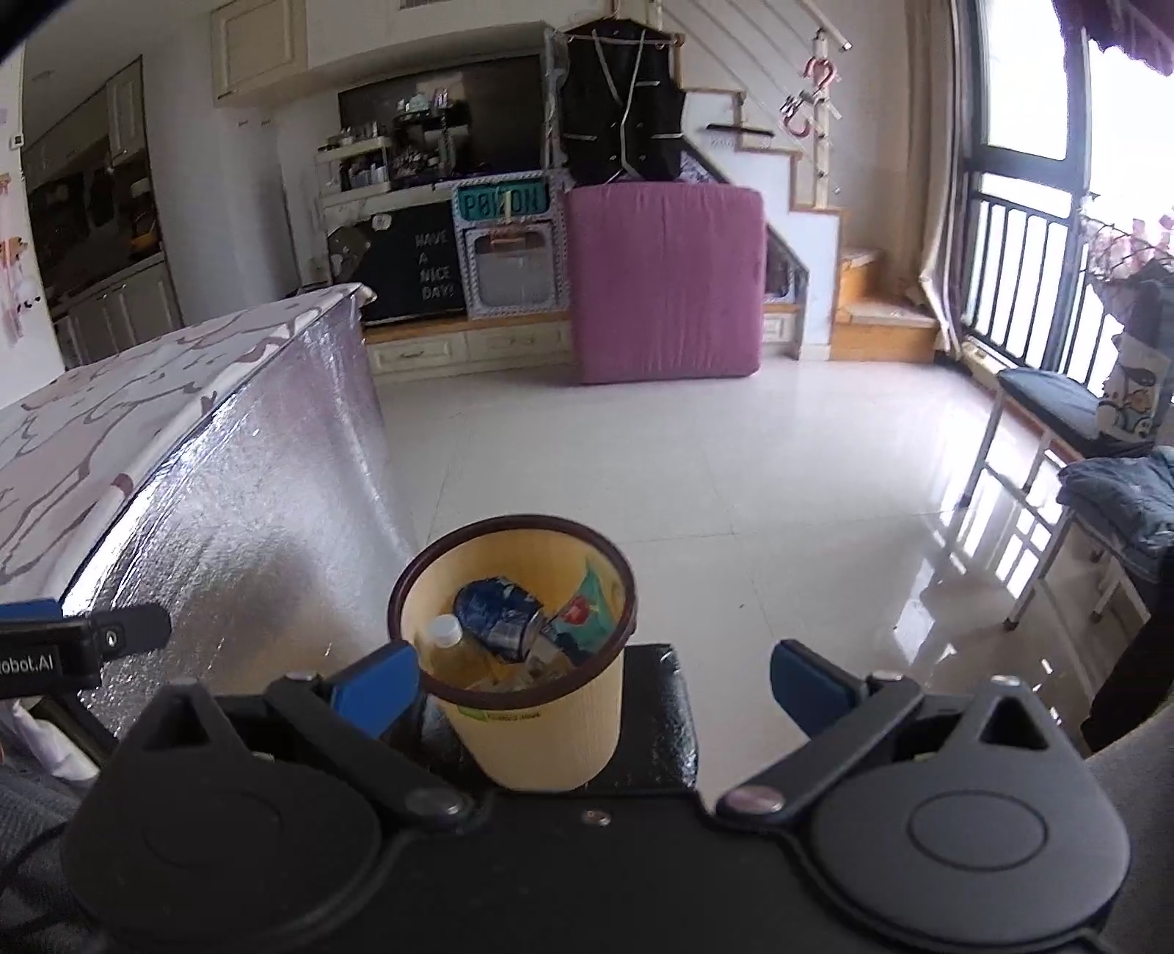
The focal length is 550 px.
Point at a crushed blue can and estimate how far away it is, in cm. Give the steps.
Position in the image: (503, 617)
Edge pixels: (479, 641), (520, 587)
Span in the image = √((520 - 479)² + (641 - 587)²) = 68 px
True span ≈ 7.7 cm
Distance from the camera = focal length · true span / span in the image = 550 · 7.7 / 68 = 62.3 cm
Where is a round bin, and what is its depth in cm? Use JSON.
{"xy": [552, 737], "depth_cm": 52.4}
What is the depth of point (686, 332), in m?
1.975
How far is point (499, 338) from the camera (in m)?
2.191
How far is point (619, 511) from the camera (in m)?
1.480
